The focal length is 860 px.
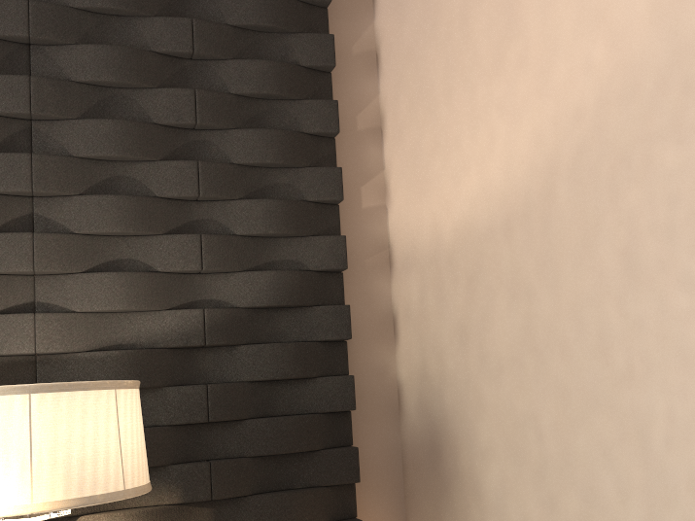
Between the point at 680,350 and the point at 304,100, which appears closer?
the point at 680,350

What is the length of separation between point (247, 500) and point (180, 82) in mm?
1143

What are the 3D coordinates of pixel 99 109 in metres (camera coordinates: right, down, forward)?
(-0.64, -0.39, 2.36)

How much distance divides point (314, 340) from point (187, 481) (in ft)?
1.63

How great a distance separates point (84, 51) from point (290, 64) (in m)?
0.54

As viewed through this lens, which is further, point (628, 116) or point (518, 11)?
point (518, 11)

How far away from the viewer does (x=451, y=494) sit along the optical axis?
2155mm

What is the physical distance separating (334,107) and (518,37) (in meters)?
0.83

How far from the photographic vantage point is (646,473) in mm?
1365

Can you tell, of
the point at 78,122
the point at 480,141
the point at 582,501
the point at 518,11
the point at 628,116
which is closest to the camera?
the point at 628,116

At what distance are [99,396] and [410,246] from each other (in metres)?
1.02

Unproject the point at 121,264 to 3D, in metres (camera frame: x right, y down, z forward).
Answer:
(-0.58, 0.01, 2.31)

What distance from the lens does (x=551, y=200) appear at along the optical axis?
5.46 feet

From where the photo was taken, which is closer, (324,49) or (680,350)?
(680,350)

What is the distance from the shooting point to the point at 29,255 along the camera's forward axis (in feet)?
7.27

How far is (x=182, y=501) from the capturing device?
2232 mm

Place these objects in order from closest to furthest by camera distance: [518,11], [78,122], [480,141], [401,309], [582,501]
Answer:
1. [582,501]
2. [518,11]
3. [480,141]
4. [78,122]
5. [401,309]

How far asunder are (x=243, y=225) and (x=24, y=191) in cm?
54

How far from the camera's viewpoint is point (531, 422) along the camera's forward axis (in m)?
1.75

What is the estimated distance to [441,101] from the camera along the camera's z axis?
7.20ft

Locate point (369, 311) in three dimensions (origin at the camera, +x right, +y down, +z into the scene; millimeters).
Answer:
(68, 152, 2550)

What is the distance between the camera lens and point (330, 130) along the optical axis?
2.51 meters

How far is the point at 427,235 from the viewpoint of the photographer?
230cm
